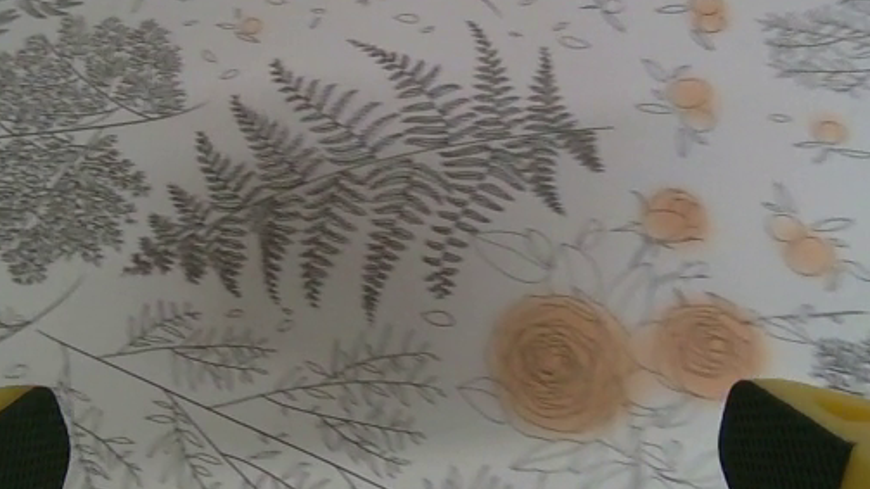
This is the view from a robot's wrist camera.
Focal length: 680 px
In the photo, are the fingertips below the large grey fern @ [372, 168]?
yes

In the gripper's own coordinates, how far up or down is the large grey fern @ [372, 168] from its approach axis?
down by 2.7 centimeters

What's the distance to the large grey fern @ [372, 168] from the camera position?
roughly 22.6 centimeters

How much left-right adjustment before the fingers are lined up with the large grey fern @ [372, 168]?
left by 0.4 centimeters

